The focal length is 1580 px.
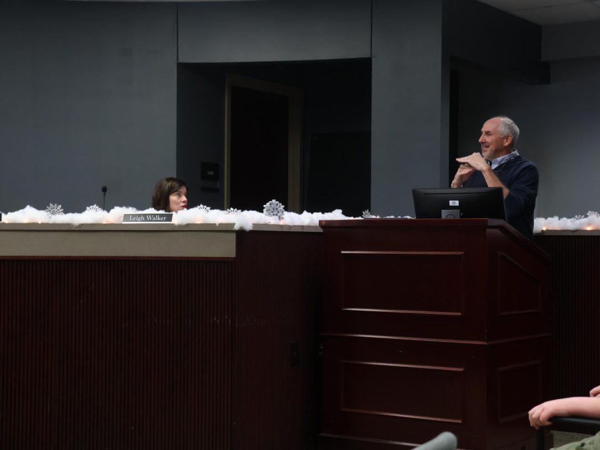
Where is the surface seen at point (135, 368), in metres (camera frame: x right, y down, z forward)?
(-0.68, 0.59, 6.51)

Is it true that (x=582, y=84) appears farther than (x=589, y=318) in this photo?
Yes

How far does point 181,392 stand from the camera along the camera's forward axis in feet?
21.2

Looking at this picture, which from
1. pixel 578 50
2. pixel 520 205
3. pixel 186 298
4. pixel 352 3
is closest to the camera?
pixel 186 298

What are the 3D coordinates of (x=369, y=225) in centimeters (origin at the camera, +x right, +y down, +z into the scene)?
(31, 0, 699)

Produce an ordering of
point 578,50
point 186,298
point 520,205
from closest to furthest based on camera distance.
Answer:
point 186,298 → point 520,205 → point 578,50

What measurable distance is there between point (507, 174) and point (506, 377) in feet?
5.83

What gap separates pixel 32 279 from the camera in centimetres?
664

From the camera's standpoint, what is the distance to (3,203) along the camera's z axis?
13.4m

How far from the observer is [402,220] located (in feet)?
22.5

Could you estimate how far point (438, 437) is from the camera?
6.72ft

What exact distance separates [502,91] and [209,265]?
36.3ft

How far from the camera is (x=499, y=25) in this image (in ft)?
47.2

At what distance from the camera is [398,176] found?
42.2 feet

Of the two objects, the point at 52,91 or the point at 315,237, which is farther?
the point at 52,91

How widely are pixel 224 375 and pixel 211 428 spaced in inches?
8.7

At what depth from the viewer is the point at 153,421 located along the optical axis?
646 centimetres

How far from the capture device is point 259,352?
6.61 m

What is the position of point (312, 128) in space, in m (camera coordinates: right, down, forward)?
(0.14, -1.01, 16.53)

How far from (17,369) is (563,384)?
3.44 metres

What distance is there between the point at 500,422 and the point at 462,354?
339 millimetres

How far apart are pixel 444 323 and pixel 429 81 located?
6192mm

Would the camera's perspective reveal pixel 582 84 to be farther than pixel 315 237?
Yes
